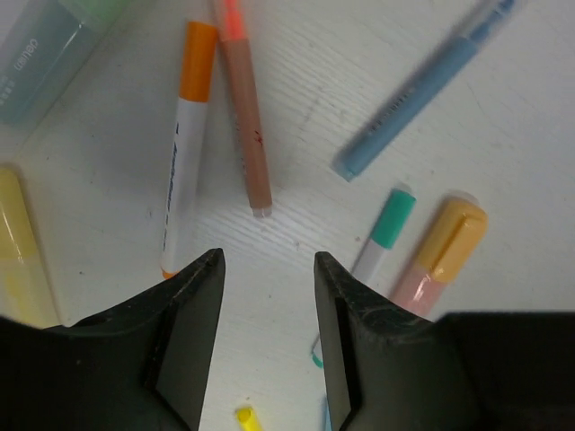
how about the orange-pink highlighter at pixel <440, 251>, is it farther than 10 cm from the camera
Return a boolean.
True
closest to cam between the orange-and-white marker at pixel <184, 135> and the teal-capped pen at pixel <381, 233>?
orange-and-white marker
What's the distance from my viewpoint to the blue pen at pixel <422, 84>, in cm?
16.4
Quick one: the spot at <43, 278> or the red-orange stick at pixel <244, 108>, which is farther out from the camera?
spot at <43, 278>
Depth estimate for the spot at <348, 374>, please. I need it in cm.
7.7
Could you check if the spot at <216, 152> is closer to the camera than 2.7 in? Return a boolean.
False
